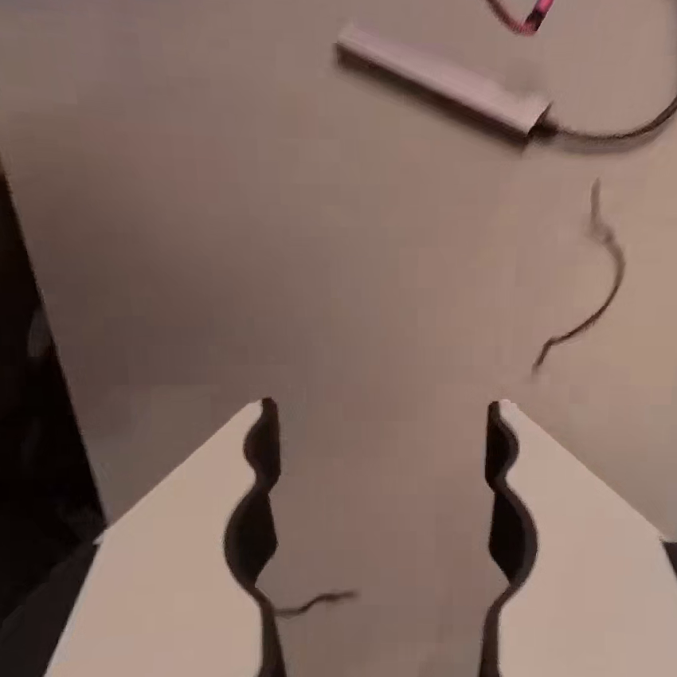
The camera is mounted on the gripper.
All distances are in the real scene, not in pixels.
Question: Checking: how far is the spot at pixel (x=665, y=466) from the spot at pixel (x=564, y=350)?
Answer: Around 0.060 meters

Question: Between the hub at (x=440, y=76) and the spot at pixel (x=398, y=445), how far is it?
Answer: Around 0.174 meters

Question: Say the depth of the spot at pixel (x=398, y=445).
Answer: Around 0.251 meters

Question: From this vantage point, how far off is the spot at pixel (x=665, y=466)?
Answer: Around 0.231 meters

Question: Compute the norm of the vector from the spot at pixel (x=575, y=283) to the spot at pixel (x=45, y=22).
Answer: Around 0.301 meters

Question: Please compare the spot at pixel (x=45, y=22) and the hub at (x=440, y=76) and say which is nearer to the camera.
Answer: The hub at (x=440, y=76)

